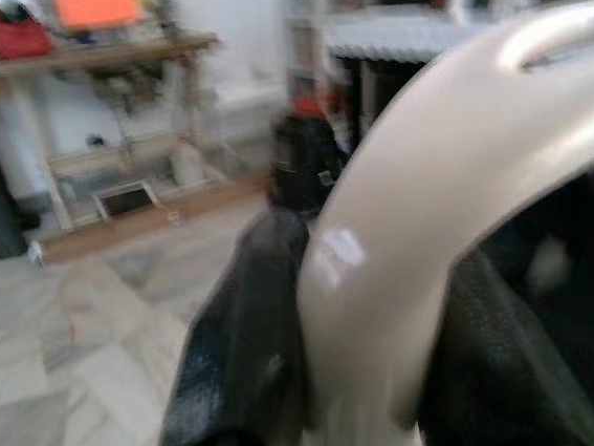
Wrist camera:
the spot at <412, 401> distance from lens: 7 centimeters
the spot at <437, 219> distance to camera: 8 centimeters
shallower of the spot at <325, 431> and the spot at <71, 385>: The spot at <325, 431>
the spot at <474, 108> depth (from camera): 8 centimeters
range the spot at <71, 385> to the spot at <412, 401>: 124 centimeters
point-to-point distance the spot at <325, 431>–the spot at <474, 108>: 6 centimeters
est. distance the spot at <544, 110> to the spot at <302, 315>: 6 centimeters
